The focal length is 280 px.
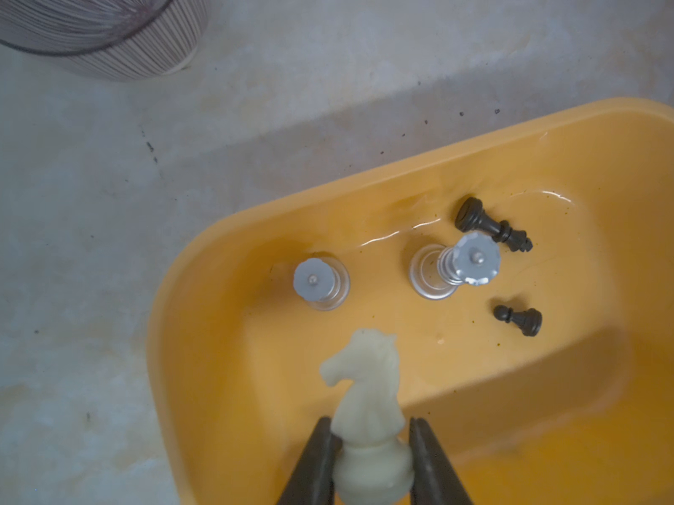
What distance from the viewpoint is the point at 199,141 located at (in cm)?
18.1

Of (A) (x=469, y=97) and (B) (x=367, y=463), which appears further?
(A) (x=469, y=97)

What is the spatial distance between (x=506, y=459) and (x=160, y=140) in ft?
0.878

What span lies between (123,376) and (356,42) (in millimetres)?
233

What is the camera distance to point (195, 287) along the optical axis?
0.116 metres

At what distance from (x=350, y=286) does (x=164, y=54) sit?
0.450ft

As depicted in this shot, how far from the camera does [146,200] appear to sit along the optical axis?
181 mm

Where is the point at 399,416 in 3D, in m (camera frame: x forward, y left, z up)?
(0.080, -0.019, -0.045)

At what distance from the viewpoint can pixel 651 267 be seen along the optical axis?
135mm

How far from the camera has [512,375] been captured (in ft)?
0.512

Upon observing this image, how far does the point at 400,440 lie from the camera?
7.8cm

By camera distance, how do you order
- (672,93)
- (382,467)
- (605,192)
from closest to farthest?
(382,467) < (605,192) < (672,93)

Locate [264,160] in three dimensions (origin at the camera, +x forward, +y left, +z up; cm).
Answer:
(17.8, 4.2, 5.2)

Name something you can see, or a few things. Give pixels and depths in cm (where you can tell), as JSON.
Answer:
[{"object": "ribbed bowl", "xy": [81, 34], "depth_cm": 16.8}, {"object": "black pawn", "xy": [518, 320], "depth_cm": 15.2}, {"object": "cream knight", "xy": [365, 393]}, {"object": "yellow box", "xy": [651, 144], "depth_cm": 11.0}]

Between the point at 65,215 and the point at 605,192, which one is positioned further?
the point at 65,215

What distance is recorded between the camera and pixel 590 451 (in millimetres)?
136

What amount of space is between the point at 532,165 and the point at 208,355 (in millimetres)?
176

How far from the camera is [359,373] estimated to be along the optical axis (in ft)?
0.273
